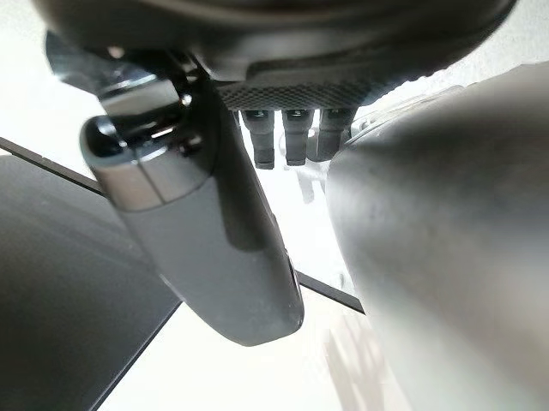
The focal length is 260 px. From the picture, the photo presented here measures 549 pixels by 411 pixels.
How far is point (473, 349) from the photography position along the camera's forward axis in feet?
0.24

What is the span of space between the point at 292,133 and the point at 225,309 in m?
0.11

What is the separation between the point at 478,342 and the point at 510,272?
27mm

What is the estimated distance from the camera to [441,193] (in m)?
0.08

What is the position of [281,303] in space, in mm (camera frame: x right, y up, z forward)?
(3, -30, 86)

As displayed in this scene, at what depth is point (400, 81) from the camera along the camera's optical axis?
0.200 feet

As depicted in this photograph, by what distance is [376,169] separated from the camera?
0.11m

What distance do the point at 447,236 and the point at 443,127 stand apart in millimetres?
34

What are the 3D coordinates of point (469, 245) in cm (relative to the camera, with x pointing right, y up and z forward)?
(5.2, -0.8, 7.0)

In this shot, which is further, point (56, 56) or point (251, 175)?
point (251, 175)

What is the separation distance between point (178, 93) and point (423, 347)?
0.343 feet

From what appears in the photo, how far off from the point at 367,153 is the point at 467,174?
5.6cm

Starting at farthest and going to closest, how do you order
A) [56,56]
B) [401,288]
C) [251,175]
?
[401,288]
[251,175]
[56,56]

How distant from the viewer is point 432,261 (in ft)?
0.27

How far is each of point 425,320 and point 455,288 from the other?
0.053 ft

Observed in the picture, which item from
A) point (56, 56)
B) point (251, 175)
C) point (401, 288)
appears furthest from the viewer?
point (401, 288)

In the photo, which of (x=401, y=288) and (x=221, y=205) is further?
(x=401, y=288)

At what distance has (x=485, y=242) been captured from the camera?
0.06m

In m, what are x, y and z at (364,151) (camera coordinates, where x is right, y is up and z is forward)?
(0.043, 0.030, 0.124)

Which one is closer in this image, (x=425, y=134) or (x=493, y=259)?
(x=493, y=259)

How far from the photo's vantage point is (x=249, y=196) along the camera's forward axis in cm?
6.6

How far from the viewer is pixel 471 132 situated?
0.07 m

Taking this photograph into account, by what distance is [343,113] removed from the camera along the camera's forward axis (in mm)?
118
